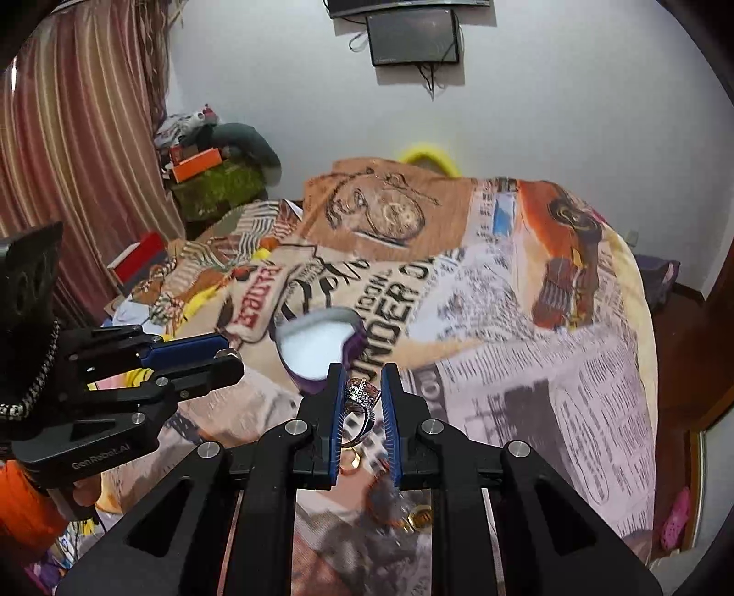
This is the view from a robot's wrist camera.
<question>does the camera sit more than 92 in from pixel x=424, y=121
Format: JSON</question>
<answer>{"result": false}</answer>
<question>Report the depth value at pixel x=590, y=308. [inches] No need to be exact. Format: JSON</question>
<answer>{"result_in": 14}</answer>
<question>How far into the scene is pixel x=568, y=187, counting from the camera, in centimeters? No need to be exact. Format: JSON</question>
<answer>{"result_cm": 101}</answer>
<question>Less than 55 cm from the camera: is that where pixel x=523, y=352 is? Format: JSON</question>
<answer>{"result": true}</answer>
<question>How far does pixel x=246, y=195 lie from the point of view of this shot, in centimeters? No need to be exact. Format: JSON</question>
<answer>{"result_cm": 157}</answer>
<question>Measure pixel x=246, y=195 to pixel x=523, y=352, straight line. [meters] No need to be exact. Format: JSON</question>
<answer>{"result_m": 1.72}</answer>
